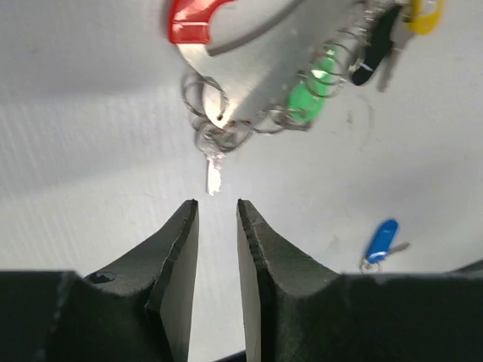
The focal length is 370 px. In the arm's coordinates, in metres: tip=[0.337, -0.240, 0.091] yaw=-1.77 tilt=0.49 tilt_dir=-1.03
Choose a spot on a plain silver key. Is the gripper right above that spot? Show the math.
Plain silver key: pixel (207, 146)
Where the gripper would land: (175, 133)
Offset right in the image ≈ 0.018 m
Offset up in the image ≈ -0.012 m
Image right, in the arm's axes = (cos(yaw), sin(yaw)) = (cos(-1.77), sin(-1.77)) = (-0.198, -0.980)
Image up, in the arm's axes = (-sin(yaw), cos(yaw)) = (0.980, -0.198)
Move = offset right * image right + offset up * image up = 0.018 * (-0.198, -0.980) + (-0.012) * (0.980, -0.198) = (-0.015, -0.015) m
Target = tip + move = (0.337, -0.240) + (-0.015, -0.015) = (0.322, -0.255) m
Distance to move = sqrt((-0.015)^2 + (-0.015)^2) = 0.021 m
Lined up (within 0.02 m)? 0.021 >= 0.02, so no
